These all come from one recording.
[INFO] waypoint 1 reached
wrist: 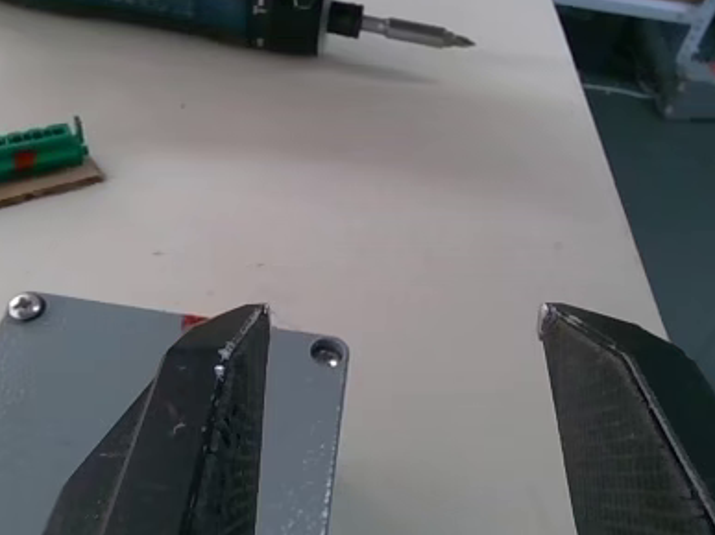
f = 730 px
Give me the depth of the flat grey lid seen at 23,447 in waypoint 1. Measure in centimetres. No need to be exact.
14
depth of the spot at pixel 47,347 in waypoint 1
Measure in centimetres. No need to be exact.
15
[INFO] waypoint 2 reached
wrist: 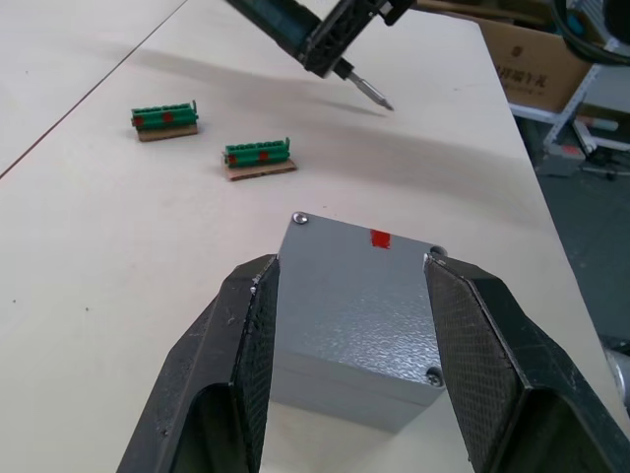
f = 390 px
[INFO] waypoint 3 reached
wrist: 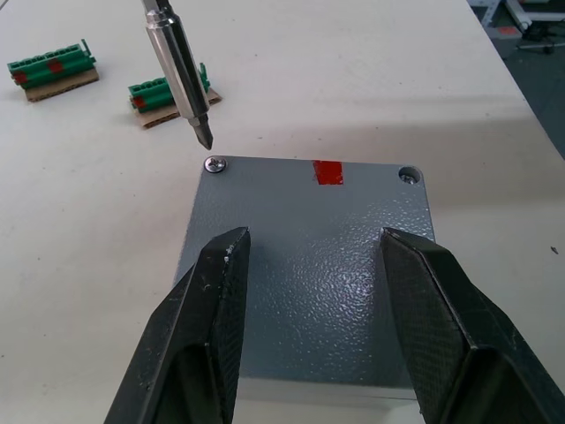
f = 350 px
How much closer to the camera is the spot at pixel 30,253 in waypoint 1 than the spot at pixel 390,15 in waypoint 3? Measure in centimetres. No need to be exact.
6
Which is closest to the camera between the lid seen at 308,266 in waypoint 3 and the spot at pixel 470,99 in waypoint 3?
lid seen at 308,266 in waypoint 3
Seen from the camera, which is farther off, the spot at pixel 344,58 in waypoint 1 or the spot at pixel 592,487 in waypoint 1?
spot at pixel 344,58 in waypoint 1
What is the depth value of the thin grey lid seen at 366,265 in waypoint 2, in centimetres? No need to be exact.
17
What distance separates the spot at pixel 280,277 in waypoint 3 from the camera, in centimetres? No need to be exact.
10
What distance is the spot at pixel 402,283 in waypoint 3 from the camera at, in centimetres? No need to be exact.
8
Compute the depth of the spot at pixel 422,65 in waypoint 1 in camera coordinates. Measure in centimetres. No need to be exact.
35
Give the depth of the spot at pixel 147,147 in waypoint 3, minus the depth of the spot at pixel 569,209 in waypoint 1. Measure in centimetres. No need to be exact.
-9
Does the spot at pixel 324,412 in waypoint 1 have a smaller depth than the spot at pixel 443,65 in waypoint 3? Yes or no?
yes
